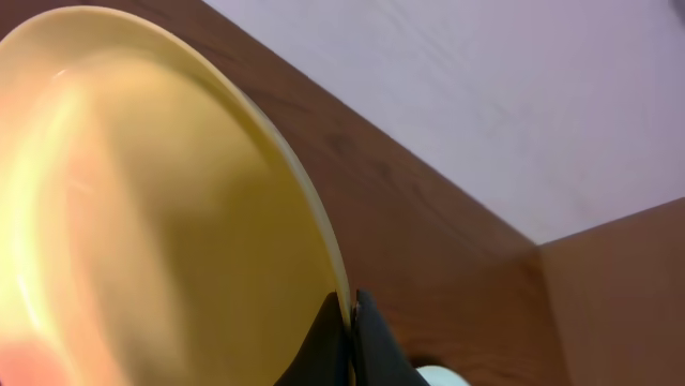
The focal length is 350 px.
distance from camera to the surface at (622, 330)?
Approx. 22 inches.

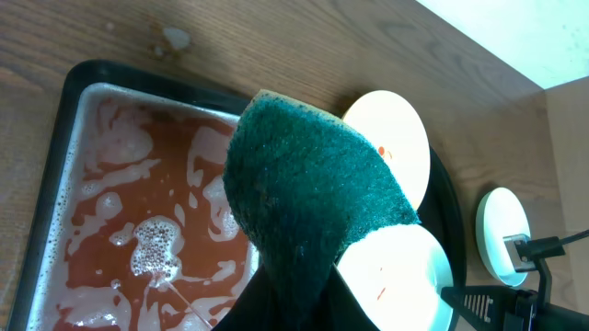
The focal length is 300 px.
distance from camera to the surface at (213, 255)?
Approx. 11 inches.

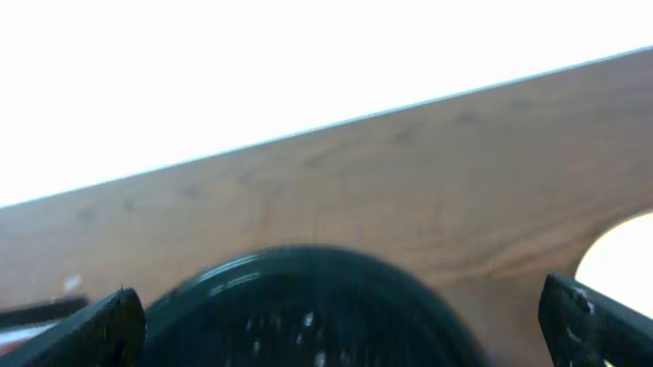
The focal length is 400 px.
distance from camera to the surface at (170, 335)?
Approx. 15 inches.

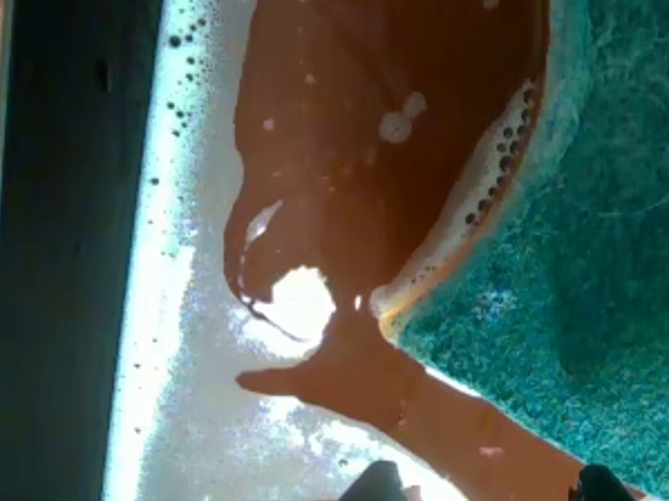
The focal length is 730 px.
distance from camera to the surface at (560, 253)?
Approx. 4 inches.

